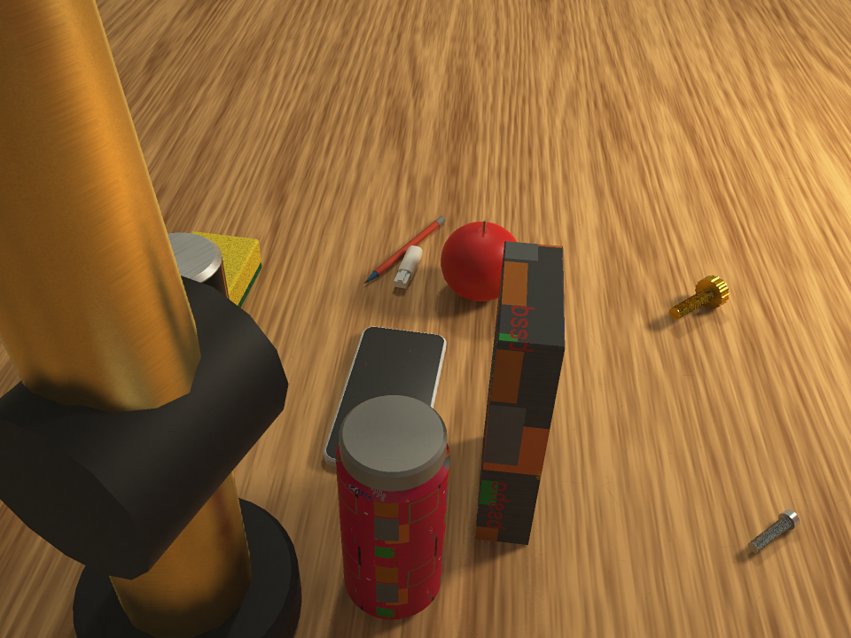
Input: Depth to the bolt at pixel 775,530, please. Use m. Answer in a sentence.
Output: That's 0.549 metres.
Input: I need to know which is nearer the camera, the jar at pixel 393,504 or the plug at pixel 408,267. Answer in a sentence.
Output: The jar is closer to the camera.
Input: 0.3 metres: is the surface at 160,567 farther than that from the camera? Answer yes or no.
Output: yes
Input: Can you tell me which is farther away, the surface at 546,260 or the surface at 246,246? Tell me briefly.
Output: Probably the surface at 246,246.
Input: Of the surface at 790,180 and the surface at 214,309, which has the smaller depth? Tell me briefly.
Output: The surface at 214,309, I think.
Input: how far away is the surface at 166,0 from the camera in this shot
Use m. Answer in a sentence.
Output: I'd estimate 1.267 metres.
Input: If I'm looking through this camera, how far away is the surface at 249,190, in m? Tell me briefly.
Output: Looks like 0.866 metres.
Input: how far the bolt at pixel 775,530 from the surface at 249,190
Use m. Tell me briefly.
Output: Best guess: 0.593 metres.
